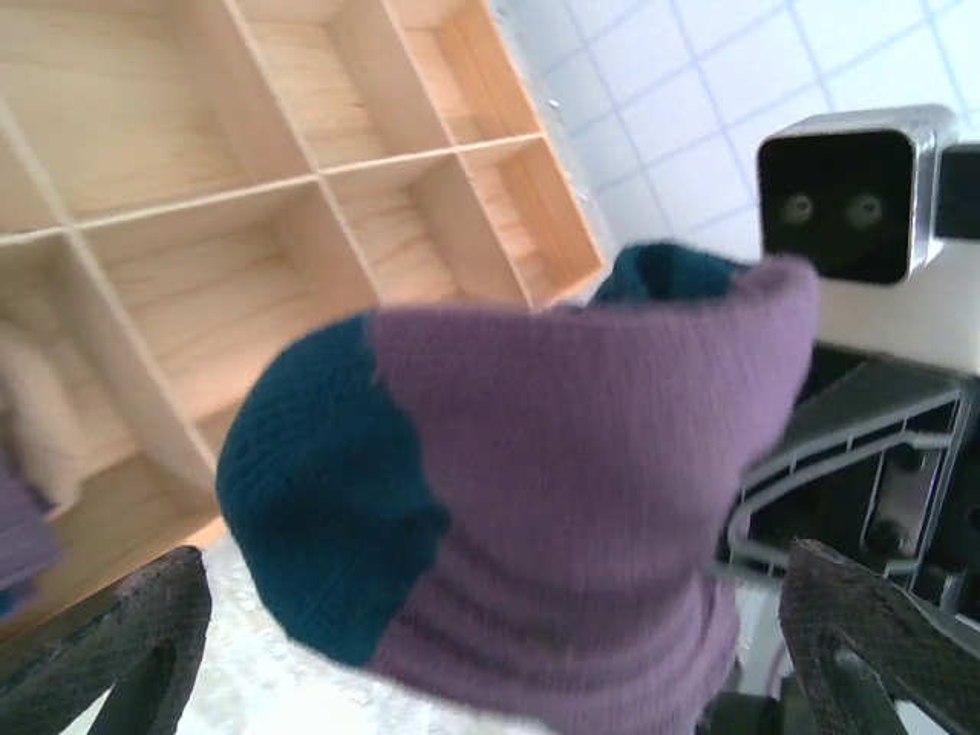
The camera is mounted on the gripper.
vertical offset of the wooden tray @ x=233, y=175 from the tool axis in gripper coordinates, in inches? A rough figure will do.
Move 1 inch up.
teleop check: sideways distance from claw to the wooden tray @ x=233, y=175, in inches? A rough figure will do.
Close to 5 inches to the left.
